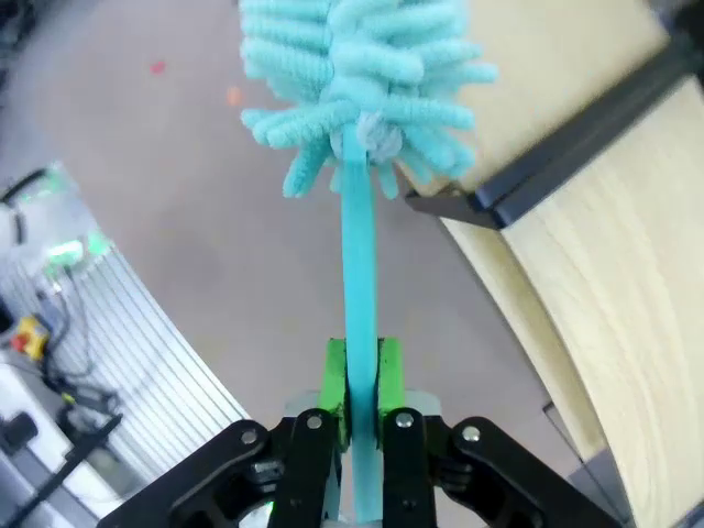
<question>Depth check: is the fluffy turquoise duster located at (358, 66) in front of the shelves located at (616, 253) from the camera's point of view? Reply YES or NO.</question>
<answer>YES.</answer>
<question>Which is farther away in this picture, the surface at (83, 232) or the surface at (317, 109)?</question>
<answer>surface at (83, 232)</answer>
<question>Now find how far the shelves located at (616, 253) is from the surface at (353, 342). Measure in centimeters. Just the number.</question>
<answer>17.6</answer>
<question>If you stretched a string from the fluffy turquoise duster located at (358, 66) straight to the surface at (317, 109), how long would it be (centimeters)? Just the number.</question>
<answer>1.7</answer>
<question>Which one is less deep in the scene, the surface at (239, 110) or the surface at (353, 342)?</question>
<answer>surface at (353, 342)</answer>
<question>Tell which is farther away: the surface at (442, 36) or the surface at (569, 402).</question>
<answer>surface at (569, 402)</answer>
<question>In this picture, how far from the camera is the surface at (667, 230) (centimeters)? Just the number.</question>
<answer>19.1</answer>
